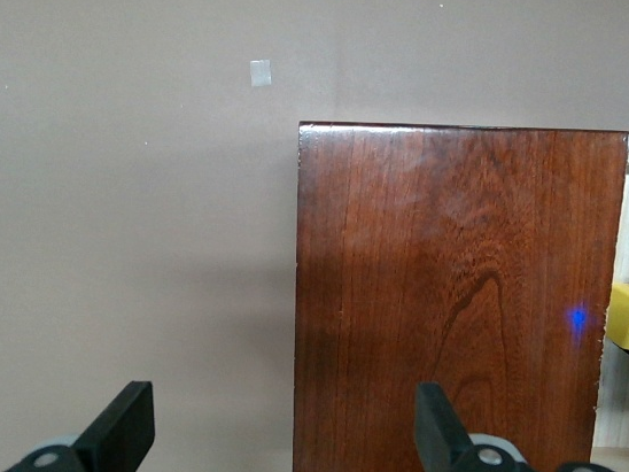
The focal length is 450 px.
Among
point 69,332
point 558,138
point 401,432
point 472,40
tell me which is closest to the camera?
point 558,138

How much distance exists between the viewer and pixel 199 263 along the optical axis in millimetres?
572

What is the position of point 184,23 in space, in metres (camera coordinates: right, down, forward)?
(-0.156, -0.254, 0.525)

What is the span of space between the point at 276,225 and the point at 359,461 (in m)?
0.29

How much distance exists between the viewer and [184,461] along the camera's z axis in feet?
2.02

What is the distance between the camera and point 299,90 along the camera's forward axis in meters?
0.54

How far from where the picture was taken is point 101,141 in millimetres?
548

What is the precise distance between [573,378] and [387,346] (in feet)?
0.52

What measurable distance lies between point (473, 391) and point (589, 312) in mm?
114

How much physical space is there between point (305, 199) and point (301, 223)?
1.9 centimetres

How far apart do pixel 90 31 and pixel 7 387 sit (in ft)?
1.58

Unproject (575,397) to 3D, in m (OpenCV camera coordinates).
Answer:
(0.220, 0.136, 0.374)

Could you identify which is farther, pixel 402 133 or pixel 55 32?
pixel 55 32

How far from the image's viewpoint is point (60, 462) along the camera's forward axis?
10.6 centimetres

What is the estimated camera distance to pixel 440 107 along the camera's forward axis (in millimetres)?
538

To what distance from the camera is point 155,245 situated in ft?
1.87

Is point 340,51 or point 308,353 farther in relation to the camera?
point 340,51

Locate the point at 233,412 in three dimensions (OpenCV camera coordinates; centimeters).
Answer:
(-11.0, 23.9, 60.4)

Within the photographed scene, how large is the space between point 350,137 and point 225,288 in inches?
12.25

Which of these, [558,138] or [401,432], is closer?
[558,138]

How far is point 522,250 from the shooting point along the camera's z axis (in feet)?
1.16

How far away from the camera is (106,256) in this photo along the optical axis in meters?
0.57

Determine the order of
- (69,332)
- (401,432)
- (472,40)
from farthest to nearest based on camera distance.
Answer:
(69,332) > (472,40) > (401,432)
